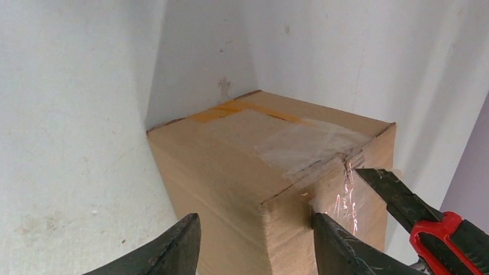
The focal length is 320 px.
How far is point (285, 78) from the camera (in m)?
0.270
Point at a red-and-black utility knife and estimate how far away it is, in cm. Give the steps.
Pixel: (465, 258)
Endpoints: (419, 257), (452, 212)
Apparent size = √((452 − 419)² + (257 − 212)²) = 56 px
Physical size ≈ 2.4 cm
Distance = focal length × physical size ÷ apparent size = 320 × 2.4 ÷ 56 = 13.7 cm
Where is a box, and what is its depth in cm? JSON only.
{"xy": [257, 157], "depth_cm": 15.9}
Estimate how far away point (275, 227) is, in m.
0.136
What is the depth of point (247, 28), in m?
0.229
